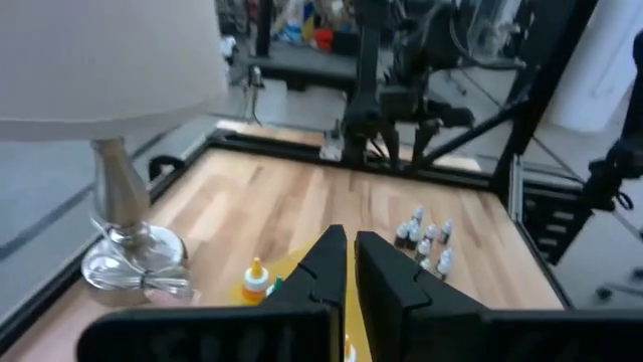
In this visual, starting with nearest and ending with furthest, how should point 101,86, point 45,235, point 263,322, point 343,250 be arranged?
point 263,322
point 343,250
point 101,86
point 45,235

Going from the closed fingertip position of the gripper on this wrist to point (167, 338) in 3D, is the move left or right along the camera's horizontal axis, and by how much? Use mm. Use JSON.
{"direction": "left", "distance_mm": 27}

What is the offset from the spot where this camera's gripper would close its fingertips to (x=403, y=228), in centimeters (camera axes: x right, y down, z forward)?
(13.0, 5.9, 46.7)

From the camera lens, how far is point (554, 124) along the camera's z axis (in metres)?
3.682

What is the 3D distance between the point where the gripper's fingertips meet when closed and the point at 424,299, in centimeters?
5.0

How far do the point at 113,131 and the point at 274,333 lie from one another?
0.261 meters

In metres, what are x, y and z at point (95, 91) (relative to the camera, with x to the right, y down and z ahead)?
(-0.162, -0.066, 0.228)

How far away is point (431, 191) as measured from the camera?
0.731m

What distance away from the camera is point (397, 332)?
0.213 feet

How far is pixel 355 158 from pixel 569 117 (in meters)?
3.886

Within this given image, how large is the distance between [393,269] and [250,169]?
2.230ft

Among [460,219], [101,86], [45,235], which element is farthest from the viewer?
[45,235]

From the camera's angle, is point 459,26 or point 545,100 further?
point 545,100

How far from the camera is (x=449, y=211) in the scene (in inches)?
26.61

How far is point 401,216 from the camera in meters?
0.645

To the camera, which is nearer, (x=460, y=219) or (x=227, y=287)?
(x=227, y=287)

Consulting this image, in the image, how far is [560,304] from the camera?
503mm

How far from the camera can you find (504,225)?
656mm

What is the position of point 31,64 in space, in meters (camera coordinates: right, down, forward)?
(-0.189, -0.077, 0.208)

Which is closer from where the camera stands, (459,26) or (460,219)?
(459,26)

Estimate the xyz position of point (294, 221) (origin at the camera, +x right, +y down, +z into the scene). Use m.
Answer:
(-0.054, 0.068, 0.599)

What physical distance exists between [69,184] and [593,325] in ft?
8.416

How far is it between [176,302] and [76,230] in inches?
67.48

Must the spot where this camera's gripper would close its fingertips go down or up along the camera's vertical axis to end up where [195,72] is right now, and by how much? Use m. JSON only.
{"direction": "up", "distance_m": 0.117}

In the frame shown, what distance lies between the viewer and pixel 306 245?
1.800ft

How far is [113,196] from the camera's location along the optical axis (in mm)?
378

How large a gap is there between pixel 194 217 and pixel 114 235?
166mm
